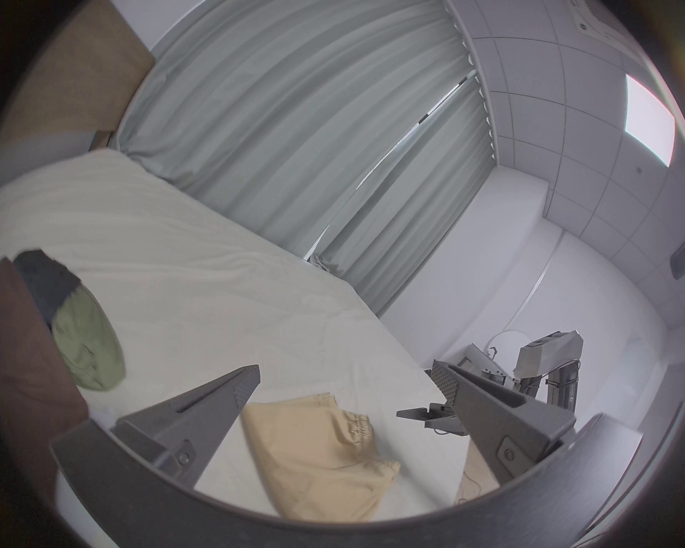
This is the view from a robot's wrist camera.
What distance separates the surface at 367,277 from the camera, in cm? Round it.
~190 centimetres
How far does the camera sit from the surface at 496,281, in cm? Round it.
~171 centimetres
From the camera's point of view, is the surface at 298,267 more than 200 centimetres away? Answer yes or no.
no
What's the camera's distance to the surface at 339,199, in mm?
~1248 millimetres
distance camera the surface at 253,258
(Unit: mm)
~765 millimetres
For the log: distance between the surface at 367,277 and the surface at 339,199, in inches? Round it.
~35 inches
